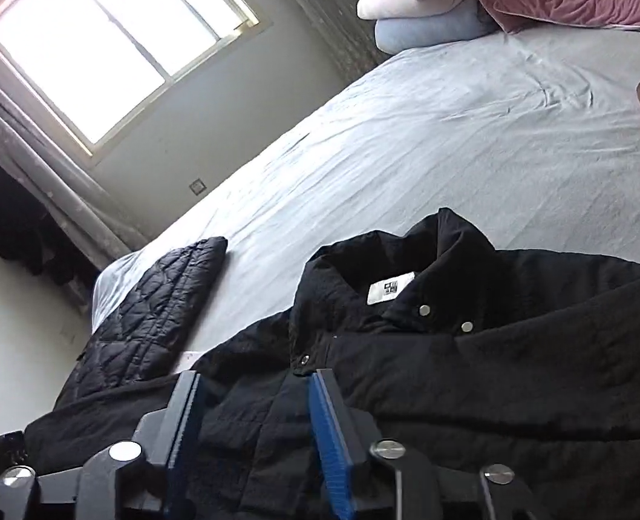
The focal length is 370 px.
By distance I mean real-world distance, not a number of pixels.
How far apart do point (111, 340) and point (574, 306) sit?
0.754 meters

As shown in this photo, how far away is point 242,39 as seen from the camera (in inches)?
78.87

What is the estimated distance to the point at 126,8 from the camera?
1.713 meters

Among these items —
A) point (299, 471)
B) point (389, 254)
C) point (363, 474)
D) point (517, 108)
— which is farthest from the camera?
point (517, 108)

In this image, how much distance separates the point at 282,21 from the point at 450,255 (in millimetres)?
2289

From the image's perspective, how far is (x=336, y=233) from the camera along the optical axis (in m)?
0.618

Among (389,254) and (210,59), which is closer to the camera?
(389,254)

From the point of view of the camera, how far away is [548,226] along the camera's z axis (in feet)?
1.222

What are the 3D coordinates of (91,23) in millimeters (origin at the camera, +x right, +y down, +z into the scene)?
(-1313, -1515, 1655)

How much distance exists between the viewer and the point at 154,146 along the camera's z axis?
6.667 ft

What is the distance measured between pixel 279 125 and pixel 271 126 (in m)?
0.051

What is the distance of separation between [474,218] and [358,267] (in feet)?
0.549

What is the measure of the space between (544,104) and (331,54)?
1984 millimetres

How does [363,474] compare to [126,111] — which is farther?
[126,111]

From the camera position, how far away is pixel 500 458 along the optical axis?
8.13 inches

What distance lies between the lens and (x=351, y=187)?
0.711 meters

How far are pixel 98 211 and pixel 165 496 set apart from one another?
2113 mm

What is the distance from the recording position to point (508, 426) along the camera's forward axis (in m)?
0.220

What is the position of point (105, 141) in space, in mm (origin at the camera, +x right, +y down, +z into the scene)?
(-1251, -743, 1907)

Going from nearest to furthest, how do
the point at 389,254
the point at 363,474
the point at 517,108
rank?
the point at 363,474
the point at 389,254
the point at 517,108

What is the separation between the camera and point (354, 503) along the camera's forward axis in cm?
6.7

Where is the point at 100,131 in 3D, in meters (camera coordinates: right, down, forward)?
(-1.305, -0.822, 1.923)

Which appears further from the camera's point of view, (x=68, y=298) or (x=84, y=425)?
(x=68, y=298)
